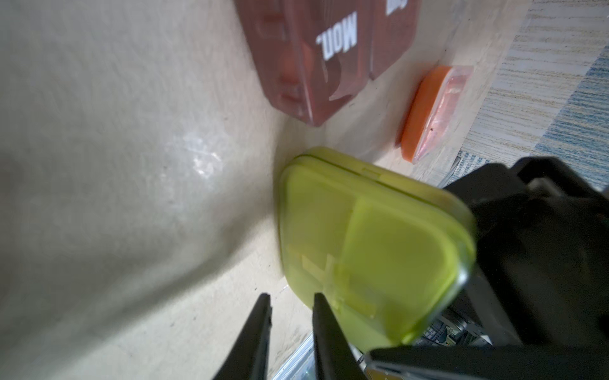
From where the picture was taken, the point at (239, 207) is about 85 mm away.
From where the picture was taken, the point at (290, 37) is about 49 mm away.
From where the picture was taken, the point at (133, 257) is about 65 mm away.
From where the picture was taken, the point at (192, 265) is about 82 mm away.
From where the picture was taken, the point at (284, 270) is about 136 mm away.
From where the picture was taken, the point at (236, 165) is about 75 mm away.
